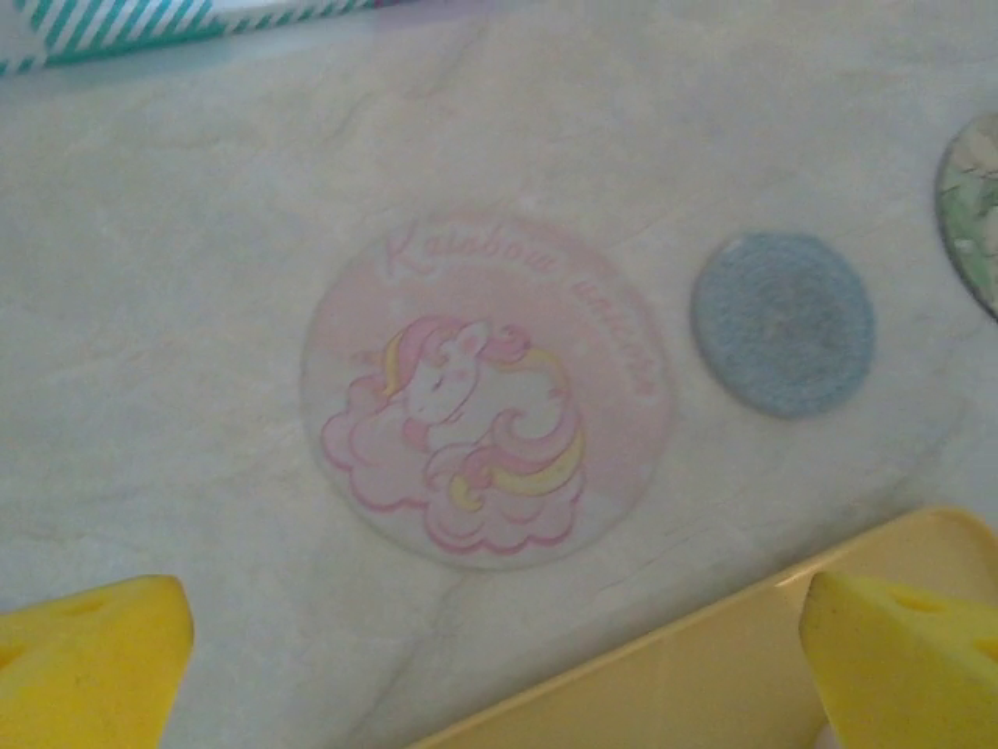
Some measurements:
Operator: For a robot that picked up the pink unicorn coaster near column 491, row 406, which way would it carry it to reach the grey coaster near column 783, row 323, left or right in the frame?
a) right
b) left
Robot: a)
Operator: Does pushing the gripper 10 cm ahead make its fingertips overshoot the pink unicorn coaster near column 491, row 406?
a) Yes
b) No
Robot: b)
